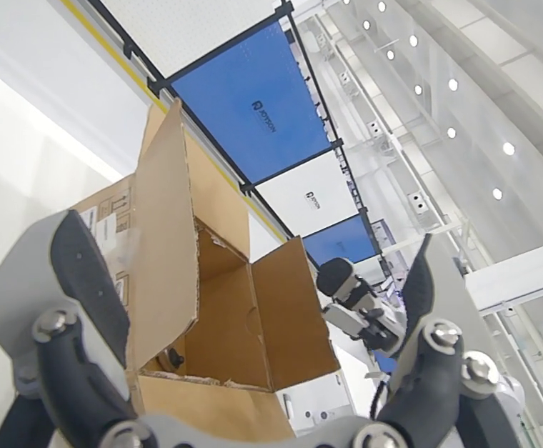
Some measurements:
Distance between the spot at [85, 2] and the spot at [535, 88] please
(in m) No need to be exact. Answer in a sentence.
From the spot at [85, 2] to the spot at [535, 88] it is 5.4 m.
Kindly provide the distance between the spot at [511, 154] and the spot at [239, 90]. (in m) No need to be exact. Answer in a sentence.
Between the spot at [511, 154] and the spot at [239, 90], the distance is 4.8 m.
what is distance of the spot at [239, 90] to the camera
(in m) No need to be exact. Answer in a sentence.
The camera sees the spot at [239, 90] at a depth of 2.8 m.
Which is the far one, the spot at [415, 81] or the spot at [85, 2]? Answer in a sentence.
As for the spot at [415, 81] and the spot at [85, 2], the farther away is the spot at [415, 81].
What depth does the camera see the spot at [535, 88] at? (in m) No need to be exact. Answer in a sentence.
As far as I can tell, the spot at [535, 88] is 4.6 m from the camera.
